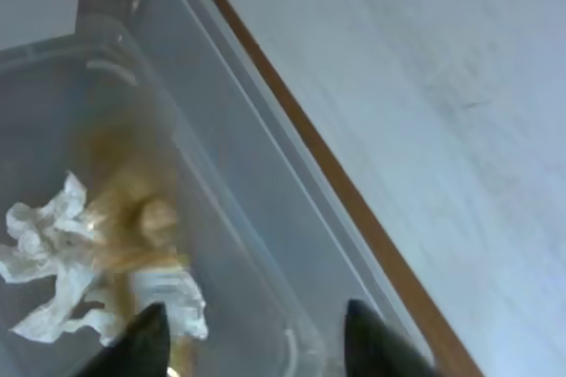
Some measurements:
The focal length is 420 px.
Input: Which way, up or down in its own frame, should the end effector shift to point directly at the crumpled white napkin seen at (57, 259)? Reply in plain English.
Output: For pointing at the crumpled white napkin seen at (57, 259), the required vertical shift in the gripper's frame is down.
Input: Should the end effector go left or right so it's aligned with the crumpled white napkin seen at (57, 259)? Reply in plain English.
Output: In the photo, the crumpled white napkin seen at (57, 259) is found to the left of the gripper.
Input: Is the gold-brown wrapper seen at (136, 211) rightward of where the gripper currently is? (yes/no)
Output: no
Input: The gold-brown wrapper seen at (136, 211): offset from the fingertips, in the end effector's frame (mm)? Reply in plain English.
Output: In the gripper's own frame, the offset from the fingertips to the gold-brown wrapper seen at (136, 211) is 85 mm left, 78 mm down and 179 mm forward.
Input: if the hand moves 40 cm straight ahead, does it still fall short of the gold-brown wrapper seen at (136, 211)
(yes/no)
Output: no
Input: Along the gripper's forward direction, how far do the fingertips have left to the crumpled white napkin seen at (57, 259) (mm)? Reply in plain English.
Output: The forward distance from the fingertips along the tool axis to the crumpled white napkin seen at (57, 259) is 124 mm.
